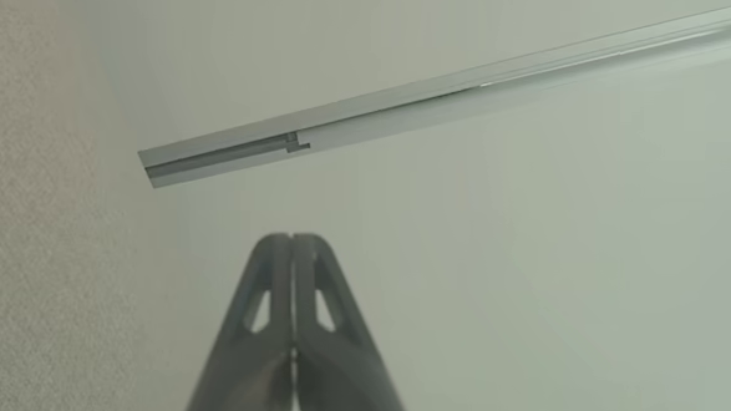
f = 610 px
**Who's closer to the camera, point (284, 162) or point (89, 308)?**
point (89, 308)

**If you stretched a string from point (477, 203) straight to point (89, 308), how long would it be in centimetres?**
around 66.6 centimeters

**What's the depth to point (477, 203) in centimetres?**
around 94.6 centimeters

